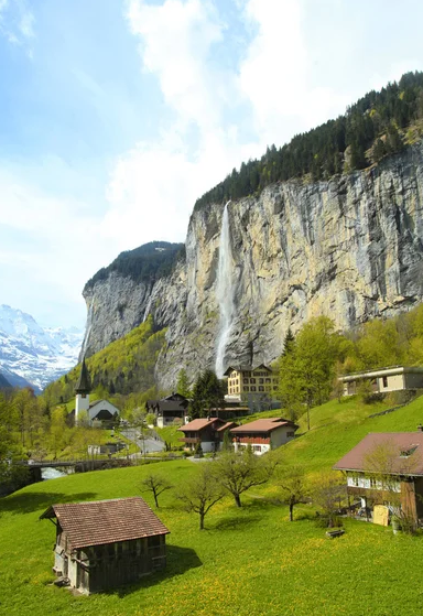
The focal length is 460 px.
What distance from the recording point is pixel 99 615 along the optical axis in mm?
22666

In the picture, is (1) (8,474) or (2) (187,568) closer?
(2) (187,568)

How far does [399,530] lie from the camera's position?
3012 cm

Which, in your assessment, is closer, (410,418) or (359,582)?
(359,582)

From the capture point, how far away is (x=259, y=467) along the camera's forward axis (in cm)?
4192

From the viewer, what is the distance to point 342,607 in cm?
2032

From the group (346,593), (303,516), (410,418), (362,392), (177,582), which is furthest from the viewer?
(362,392)

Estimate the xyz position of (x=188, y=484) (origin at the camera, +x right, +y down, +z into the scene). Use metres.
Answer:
(-1.88, 14.83, 38.66)

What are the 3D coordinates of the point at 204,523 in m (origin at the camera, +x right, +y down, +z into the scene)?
(-0.59, 17.94, 38.21)

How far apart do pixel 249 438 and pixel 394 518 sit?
39090 millimetres

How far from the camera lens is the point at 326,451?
5252 cm

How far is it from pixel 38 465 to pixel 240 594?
2354 inches

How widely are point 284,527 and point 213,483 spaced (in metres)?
7.48

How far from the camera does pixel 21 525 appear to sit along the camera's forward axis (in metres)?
42.2

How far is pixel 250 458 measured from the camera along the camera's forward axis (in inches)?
1675

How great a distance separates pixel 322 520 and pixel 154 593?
14.4 m

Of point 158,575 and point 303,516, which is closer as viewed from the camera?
point 158,575

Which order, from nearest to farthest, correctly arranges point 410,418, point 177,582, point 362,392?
point 177,582 → point 410,418 → point 362,392

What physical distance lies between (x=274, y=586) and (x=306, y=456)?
31.2 m

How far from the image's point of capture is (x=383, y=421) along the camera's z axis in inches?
2115

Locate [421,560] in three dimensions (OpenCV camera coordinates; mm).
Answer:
(11319, 13639, 24841)

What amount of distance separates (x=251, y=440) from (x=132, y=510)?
3922cm

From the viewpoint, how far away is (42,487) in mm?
61019
